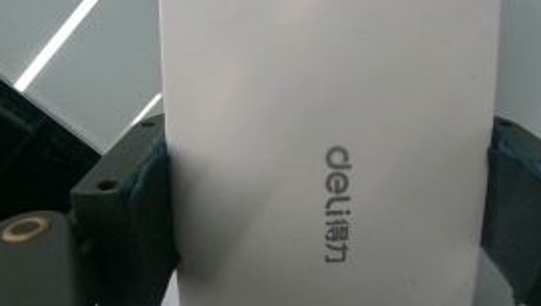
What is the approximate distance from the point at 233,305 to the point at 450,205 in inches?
2.01

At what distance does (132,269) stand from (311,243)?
36mm

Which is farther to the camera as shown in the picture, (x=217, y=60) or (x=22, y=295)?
(x=217, y=60)

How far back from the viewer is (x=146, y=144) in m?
0.09

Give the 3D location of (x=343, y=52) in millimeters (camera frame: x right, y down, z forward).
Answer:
(14, -20, 84)

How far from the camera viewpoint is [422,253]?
90 millimetres

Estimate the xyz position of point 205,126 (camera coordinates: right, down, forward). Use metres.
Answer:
(-0.013, -0.005, 0.087)

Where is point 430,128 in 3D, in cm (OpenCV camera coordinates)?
(3.2, -0.5, 8.5)

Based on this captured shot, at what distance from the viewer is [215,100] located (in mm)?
87

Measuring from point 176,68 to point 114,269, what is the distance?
3.9 centimetres

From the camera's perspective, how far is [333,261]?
91mm

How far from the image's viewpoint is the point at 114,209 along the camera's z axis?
0.07m

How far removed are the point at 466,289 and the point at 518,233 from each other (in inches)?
0.92

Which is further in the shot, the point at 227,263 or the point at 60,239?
the point at 227,263

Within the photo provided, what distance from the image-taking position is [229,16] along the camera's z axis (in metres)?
0.09

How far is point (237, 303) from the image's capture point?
94 mm

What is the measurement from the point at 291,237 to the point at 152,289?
0.03 meters

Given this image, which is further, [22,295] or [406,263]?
[406,263]

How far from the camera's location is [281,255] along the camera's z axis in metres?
0.09

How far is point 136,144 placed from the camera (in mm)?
90
